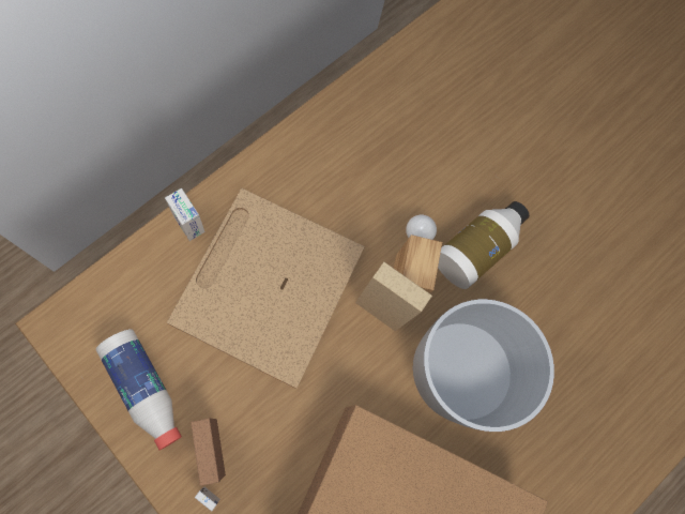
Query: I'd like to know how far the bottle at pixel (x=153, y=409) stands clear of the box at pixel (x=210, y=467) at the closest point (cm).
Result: 2.2cm
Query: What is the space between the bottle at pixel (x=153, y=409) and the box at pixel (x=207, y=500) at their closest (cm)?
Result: 6.3cm
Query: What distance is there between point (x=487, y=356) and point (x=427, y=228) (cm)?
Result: 18.1cm
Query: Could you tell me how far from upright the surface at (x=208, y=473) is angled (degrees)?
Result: 90°
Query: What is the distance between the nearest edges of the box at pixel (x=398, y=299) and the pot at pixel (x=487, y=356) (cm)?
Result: 2.5cm
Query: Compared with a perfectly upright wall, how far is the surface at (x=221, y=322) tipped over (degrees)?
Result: 90°
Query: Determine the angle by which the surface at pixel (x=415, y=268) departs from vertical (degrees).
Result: 90°
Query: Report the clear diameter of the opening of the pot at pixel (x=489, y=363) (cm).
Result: 13.8cm
